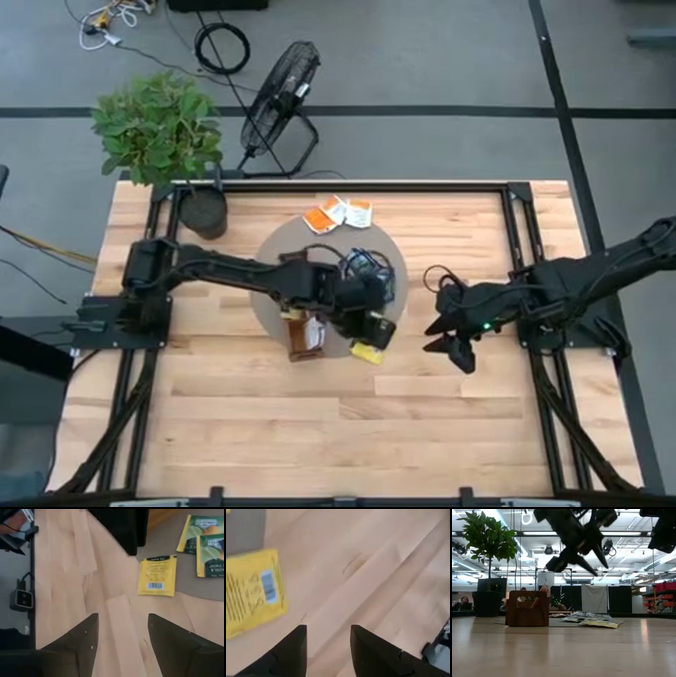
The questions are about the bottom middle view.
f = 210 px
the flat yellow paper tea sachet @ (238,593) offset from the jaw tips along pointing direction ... 7.2 cm
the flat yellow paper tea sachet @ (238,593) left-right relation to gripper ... left
